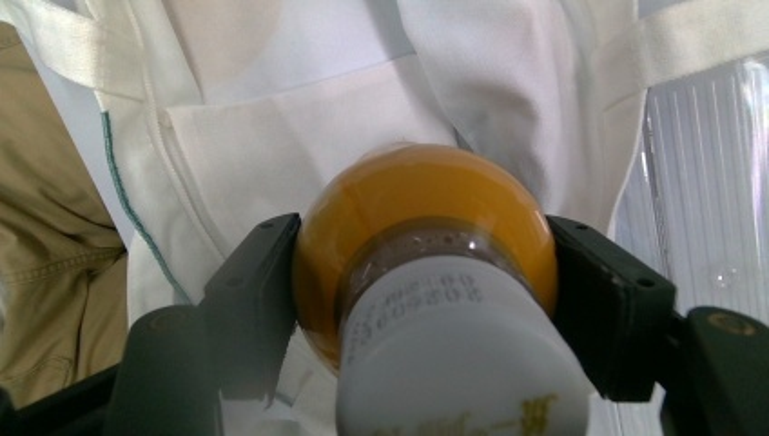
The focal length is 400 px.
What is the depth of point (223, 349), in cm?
7.0
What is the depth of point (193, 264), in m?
0.168
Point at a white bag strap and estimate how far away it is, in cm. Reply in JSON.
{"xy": [700, 33], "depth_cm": 12.9}
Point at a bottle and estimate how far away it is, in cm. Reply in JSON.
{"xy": [425, 269], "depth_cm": 6.3}
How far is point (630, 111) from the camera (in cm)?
14.3
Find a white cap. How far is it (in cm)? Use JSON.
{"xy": [459, 364], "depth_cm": 5.3}
